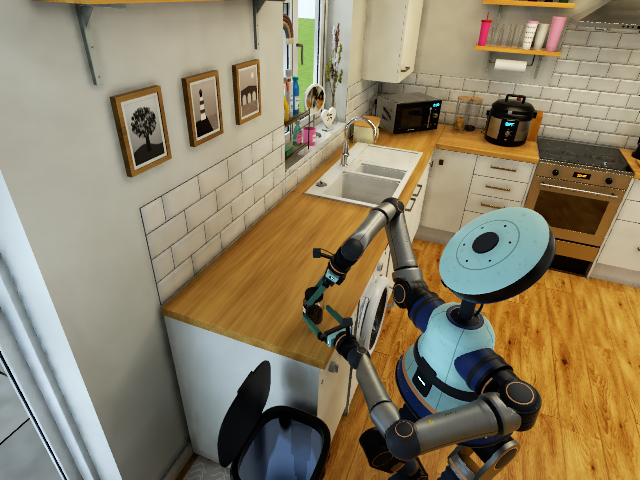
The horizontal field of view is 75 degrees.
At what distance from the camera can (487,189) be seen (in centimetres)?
326.6

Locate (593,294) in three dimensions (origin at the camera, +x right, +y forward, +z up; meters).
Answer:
(2.075, 3.149, -0.413)

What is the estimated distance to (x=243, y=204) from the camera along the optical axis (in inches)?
75.40

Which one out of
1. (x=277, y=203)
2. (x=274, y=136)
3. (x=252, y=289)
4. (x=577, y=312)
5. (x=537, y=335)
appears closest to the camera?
(x=252, y=289)

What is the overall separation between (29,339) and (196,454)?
1103 millimetres

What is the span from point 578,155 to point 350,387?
2472 mm

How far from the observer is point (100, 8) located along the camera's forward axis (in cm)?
103.4

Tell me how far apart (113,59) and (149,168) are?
31.8 centimetres

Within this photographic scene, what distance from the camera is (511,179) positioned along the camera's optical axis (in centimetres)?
316.2

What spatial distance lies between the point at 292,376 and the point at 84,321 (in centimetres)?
67.0

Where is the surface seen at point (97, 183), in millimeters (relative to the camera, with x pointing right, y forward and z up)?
(-613, 1143, 156)

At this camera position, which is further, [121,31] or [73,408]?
[73,408]

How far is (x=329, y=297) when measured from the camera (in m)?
1.593

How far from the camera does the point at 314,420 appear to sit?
1.406 meters

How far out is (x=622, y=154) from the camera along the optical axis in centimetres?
316.1

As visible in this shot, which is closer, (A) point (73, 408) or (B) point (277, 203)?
(A) point (73, 408)

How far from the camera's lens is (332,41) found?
2724 mm

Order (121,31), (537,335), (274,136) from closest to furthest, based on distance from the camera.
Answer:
(121,31) → (274,136) → (537,335)

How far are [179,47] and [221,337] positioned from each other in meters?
0.973

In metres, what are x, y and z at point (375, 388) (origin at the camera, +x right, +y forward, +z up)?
(0.145, 1.085, -0.388)

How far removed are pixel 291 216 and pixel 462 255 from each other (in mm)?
1200

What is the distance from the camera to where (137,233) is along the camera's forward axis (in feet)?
4.362
